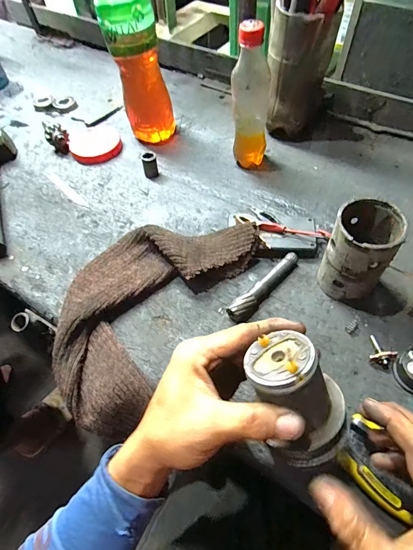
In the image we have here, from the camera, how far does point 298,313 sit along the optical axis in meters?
0.403

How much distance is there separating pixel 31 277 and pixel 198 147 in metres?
0.355

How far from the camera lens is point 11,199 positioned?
0.586 m

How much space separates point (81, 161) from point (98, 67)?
15.10 inches

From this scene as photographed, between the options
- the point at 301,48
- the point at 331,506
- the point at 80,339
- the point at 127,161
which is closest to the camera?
the point at 331,506

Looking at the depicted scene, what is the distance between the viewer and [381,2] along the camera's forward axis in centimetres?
54.4

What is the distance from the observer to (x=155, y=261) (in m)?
0.462

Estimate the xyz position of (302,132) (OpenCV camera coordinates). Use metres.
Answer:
(0.169, -0.249, 0.601)

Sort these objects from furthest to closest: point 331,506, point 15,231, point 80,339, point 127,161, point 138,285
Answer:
point 127,161, point 15,231, point 138,285, point 80,339, point 331,506

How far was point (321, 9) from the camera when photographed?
1.473 feet

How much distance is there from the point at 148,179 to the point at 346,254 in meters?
0.360

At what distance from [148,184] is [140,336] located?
0.276 meters

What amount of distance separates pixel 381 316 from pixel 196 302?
0.222 metres

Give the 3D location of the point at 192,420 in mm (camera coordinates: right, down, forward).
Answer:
(-10, 102, 230)

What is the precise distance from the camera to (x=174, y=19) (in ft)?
3.513

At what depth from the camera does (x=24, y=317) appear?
455mm

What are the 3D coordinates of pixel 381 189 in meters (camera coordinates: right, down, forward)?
(0.271, -0.131, 0.521)

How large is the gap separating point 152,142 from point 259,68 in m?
0.248

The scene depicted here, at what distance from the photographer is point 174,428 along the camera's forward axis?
0.234m

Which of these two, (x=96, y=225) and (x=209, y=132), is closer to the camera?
(x=96, y=225)

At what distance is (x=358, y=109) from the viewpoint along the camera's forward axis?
1.986ft

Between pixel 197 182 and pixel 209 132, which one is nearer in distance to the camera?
pixel 197 182

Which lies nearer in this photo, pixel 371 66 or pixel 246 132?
pixel 246 132
